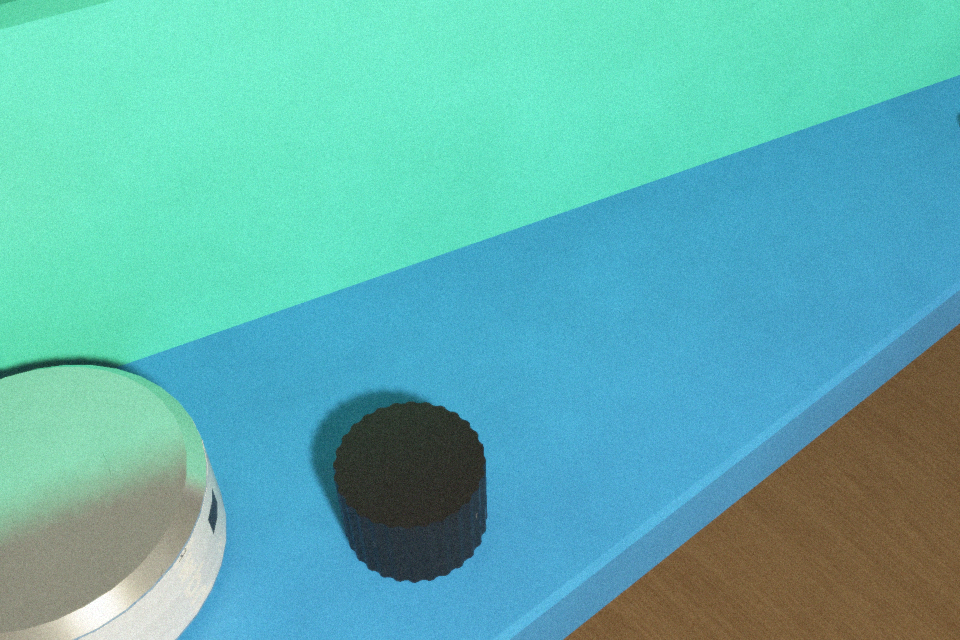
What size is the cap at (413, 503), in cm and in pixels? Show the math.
Physical span ≈ 4.6 cm
Endpoints: (401, 404), (423, 579)
Span in the image = √((423 - 401)² + (579 - 404)²) = 176 px
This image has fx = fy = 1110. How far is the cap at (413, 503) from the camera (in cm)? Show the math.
Distance from the camera = focal length · physical span / span in the image = 1110 · 4.6 / 176 = 29.0 cm
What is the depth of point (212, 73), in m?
0.287
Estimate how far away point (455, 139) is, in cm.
34.0
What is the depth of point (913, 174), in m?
0.395
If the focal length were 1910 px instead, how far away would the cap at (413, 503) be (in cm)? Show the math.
Distance from the camera = focal length · physical span / span in the image = 1910 · 4.6 / 176 = 49.9 cm
